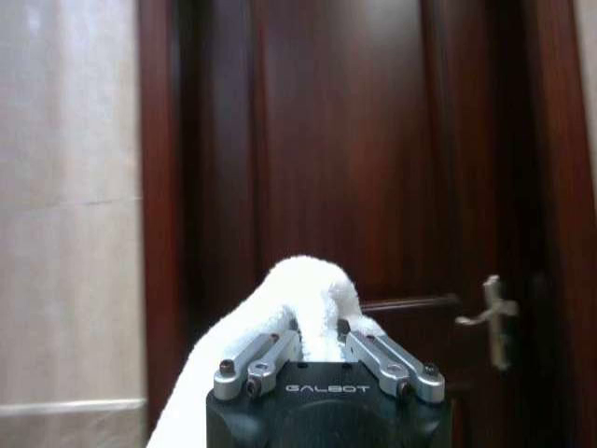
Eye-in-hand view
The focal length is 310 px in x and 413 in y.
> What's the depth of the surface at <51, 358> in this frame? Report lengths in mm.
~609 mm
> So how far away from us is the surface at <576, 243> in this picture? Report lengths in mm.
~523 mm
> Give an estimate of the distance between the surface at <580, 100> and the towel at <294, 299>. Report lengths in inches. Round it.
~25 in
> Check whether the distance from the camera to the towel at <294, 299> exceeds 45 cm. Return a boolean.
False
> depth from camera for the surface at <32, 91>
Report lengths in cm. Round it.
~67 cm
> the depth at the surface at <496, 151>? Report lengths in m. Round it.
~0.65 m
